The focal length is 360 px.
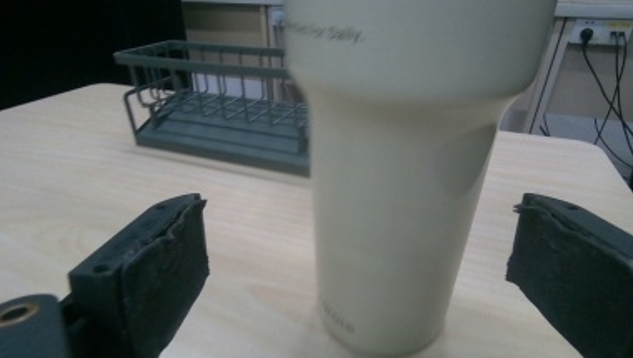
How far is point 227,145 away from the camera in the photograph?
1.281ft

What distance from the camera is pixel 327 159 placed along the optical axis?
0.15m

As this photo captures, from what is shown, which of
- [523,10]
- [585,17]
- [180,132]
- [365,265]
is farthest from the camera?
[585,17]

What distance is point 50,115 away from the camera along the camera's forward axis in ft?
1.71

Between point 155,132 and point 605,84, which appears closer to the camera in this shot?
point 155,132

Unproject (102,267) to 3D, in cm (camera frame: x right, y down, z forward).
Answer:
(-3.6, 1.5, 6.2)

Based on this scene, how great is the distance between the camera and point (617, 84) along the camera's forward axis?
4.175 ft

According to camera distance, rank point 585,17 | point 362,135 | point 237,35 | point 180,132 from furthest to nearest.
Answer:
point 237,35 > point 585,17 > point 180,132 > point 362,135

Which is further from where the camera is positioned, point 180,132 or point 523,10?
point 180,132

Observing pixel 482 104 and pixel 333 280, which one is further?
pixel 333 280

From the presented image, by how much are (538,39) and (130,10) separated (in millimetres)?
1629

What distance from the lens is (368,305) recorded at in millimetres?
173

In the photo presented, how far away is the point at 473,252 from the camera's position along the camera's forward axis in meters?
0.26

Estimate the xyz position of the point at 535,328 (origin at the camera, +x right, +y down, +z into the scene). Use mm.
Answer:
(128, 88, 207)

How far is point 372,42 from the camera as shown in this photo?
10.8cm

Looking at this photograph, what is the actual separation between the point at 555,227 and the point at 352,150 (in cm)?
7.2

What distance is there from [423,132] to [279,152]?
26.2 centimetres

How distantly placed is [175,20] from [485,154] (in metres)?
1.67

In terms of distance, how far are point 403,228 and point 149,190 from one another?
0.28 m

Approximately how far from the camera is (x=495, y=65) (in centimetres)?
10.8

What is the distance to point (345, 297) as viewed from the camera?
178 mm

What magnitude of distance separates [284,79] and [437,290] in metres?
0.23

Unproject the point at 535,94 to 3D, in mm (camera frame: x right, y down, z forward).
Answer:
(879, -340, 1430)
